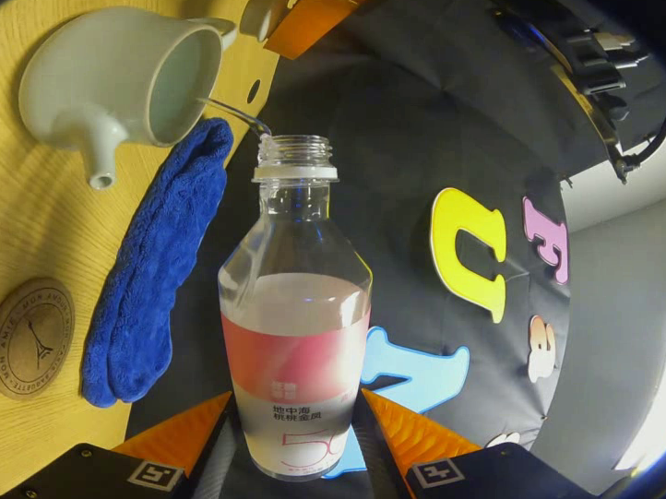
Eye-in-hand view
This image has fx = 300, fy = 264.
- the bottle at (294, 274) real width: 5.0 cm.
